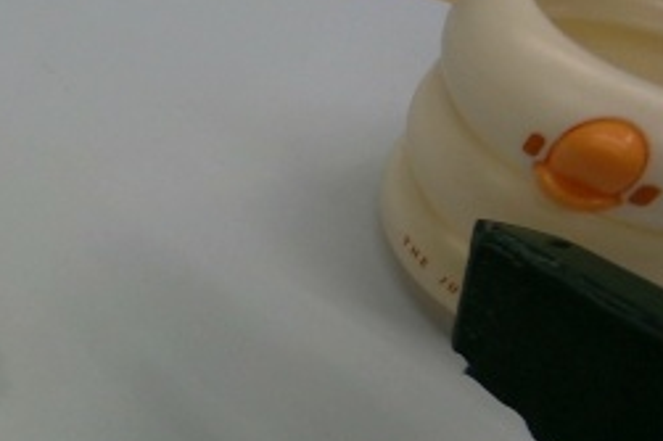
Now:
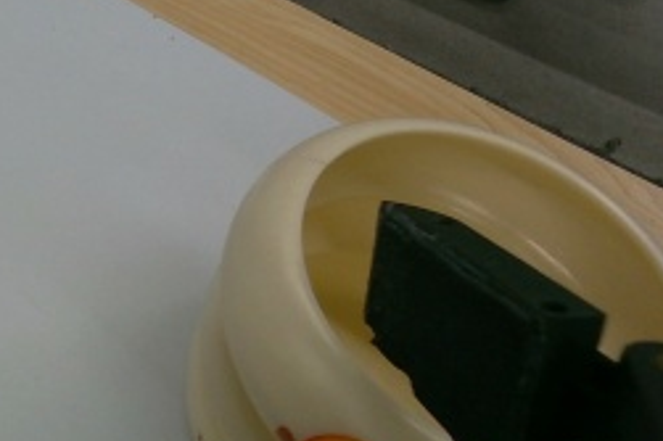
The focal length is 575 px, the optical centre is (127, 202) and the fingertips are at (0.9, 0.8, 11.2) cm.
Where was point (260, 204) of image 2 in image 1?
[472, 2]
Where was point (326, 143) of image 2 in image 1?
out of view
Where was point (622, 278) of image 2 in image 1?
out of view
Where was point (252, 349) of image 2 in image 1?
[485, 98]
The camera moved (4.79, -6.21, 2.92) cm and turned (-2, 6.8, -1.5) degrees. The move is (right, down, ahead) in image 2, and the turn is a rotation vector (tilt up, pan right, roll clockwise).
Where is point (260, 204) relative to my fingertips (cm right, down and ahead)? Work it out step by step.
Match in image 1: (472, 2)
Lens distortion: small
Corrected for the turn = (472, 2) rotated by (2, -6.8, 1.5) degrees = (393, 0)
Shift in y = 0 - 204 = -204 px
Pixels from centre = 0 - 202 = -202 px
Depth = (focal length · move down - pixels from centre · move ahead) / shift = (575 · (-6.21) - (-202) · 2.92) / (-204) = (-3570.75 - (-589.84)) / (-204) = -2980.91 / (-204) = 14.6 cm
Right of the camera = (x - centre x) · depth / focal length = (260 - 127) · 14.6 / 575 = 3.4 cm
Down from the camera = (y - centre y) · depth / focal length = (204 - 202) · 14.6 / 575 = 0.1 cm
From the fingertips = (right, down, depth) - fingertips = (3.4, 0.1, 14.6) - (0.9, 0.8, 11.2) = (2.5, -0.7, 3.4) cm
Would closing now pinch that exact spot? no
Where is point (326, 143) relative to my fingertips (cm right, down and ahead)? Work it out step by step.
Match in image 1: out of view, so can't triangulate
Depth ≈ 15.5 cm
Right of the camera = (x - centre x) · depth / focal length = (326 - 127) · 15.5 / 575 = 5.4 cm
Down from the camera = (y - centre y) · depth / focal length = (143 - 202) · 15.5 / 575 = -1.6 cm
From the fingertips = (right, down, depth) - fingertips = (5.4, -1.6, 15.5) - (0.9, 0.8, 11.2) = (4.5, -2.4, 4.3) cm
Would closing now pinch that exact spot? no
